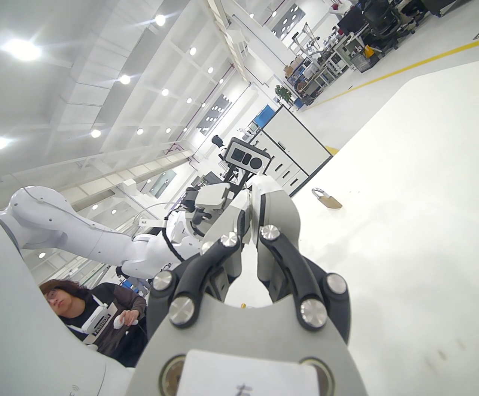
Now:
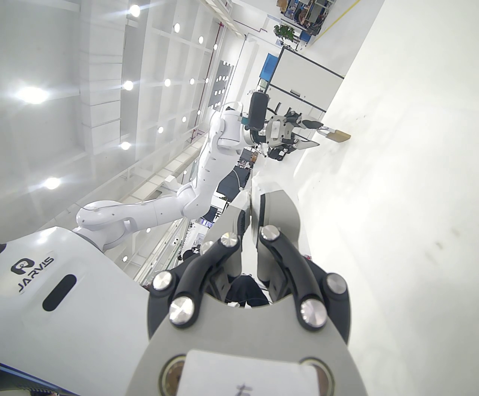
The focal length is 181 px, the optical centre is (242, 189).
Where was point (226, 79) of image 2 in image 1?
[221, 111]
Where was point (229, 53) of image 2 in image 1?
[231, 91]
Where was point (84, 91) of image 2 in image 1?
[77, 66]
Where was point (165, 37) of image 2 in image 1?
[179, 54]
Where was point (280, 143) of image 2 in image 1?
hidden
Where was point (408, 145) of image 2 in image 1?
[409, 236]
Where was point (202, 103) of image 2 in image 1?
[191, 122]
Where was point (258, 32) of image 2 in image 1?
[262, 84]
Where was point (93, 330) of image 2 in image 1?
out of view
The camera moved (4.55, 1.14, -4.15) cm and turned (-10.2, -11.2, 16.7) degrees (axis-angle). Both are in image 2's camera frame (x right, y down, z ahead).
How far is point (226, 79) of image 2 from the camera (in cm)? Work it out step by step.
Same point in image 1: (221, 111)
Lens distortion: small
Without the rotation = (221, 111) rotated by (10.2, 11.2, -16.7) degrees = (228, 76)
Parallax in y = 76 - 79 = -3 px, too small to triangulate
Estimated depth: about 564.3 cm
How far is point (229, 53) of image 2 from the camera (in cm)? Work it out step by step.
Same point in image 1: (231, 91)
Lens distortion: small
Without the rotation = (231, 91) rotated by (10.2, 11.2, -16.7) degrees = (231, 49)
Parallax in y = 49 - 53 = -4 px, too small to triangulate
Estimated depth: about 536.7 cm
